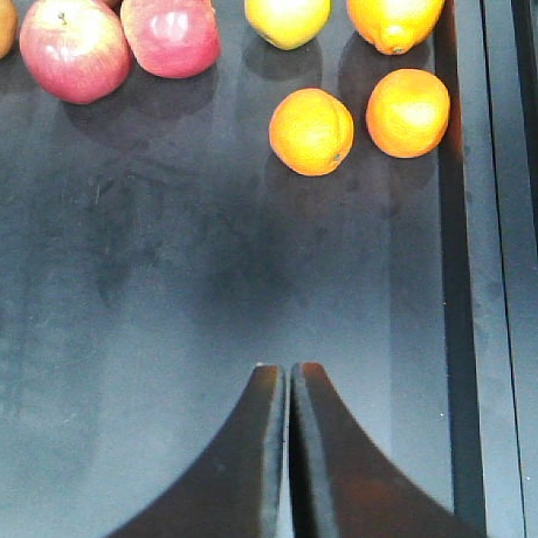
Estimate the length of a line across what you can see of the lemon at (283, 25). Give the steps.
Actual size ~ 7.1 cm
Opposite edges: (250, 25), (324, 25)
Size in the image = 324 - 250 = 74 px
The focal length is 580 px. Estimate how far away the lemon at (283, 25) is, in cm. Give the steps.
Depth = focal length * actual size / size in the image = 580 * 7.1 / 74 = 55.6 cm
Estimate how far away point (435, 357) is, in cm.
48.3
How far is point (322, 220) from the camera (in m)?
0.529
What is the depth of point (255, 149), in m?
0.558
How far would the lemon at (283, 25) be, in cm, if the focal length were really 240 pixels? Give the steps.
Depth = focal length * actual size / size in the image = 240 * 7.1 / 74 = 23.0 cm
